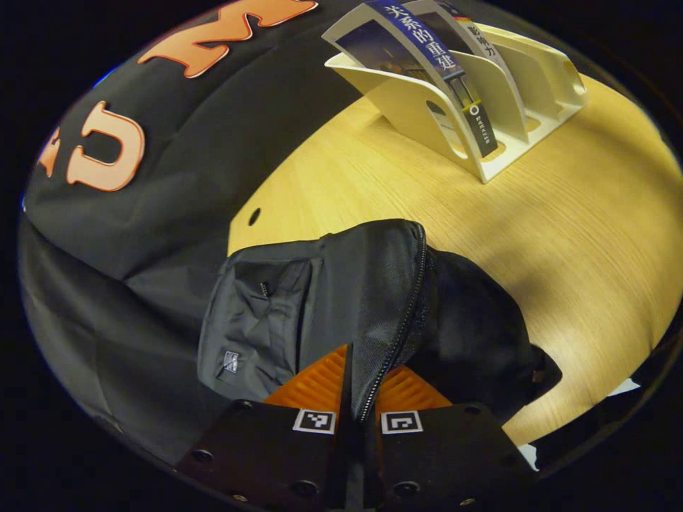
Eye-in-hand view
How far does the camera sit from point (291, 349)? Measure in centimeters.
25.2cm, roughly.
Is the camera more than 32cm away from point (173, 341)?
Yes
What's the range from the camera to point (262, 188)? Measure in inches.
Its depth is about 24.9in.
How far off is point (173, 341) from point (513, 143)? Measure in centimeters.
They're about 108.9cm apart.
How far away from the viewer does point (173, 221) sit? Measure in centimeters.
Roughly 56.9cm from the viewpoint.
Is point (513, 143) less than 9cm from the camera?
No
